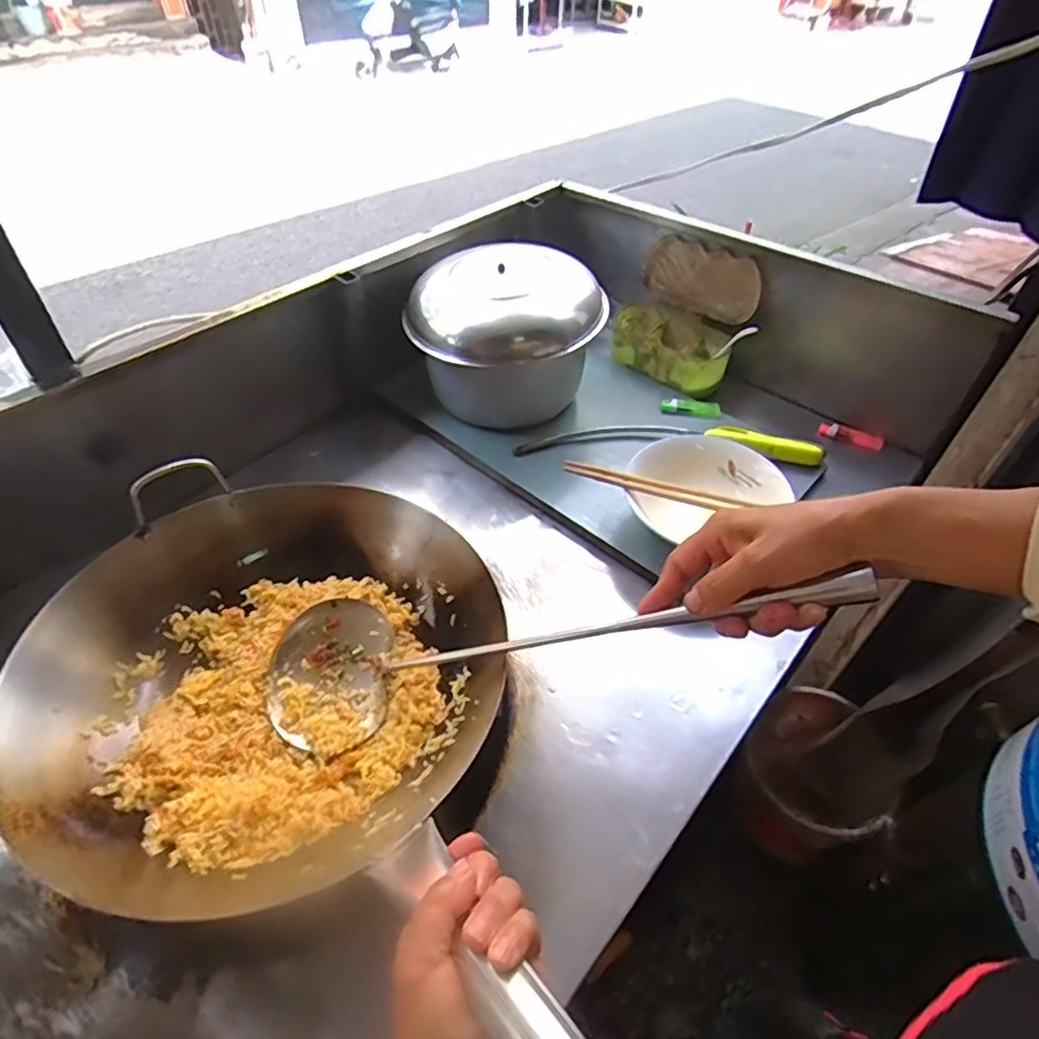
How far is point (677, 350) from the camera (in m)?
0.86
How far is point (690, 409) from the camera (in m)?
0.83
